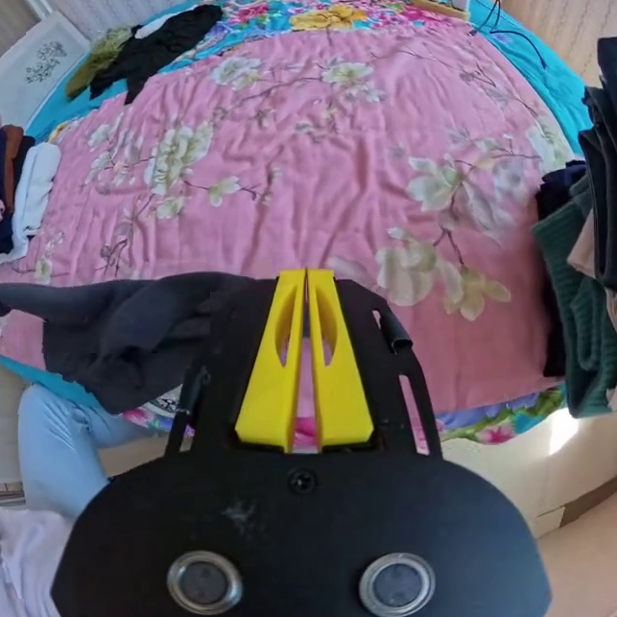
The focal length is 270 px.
Question: Which is closest to the camera between the point at [145, 94] and the point at [486, 246]?
a: the point at [145, 94] b: the point at [486, 246]
Answer: b: the point at [486, 246]

Question: What's the depth to the point at [243, 245]?
a: 0.09 m b: 0.18 m c: 0.35 m d: 0.68 m
Answer: c: 0.35 m

Question: how far apart the point at [118, 239] and the point at [158, 235]
a: 0.11 m b: 0.06 m
Answer: a: 0.11 m

Question: Based on this photo, what's the distance between the point at [243, 245] and the point at [145, 94]?
a: 0.62 m b: 0.32 m
Answer: a: 0.62 m

Question: Give the depth of the point at [158, 235] relative to the camera.
a: 0.22 m b: 0.69 m c: 0.39 m d: 1.22 m
Answer: c: 0.39 m

Question: For this image, is the point at [118, 239] less than 0.96 m away from the camera?
a: Yes b: No
Answer: a: Yes

Question: What depth would a depth sensor at the camera report for the point at [439, 80]?
a: 0.34 m b: 0.54 m
Answer: a: 0.34 m

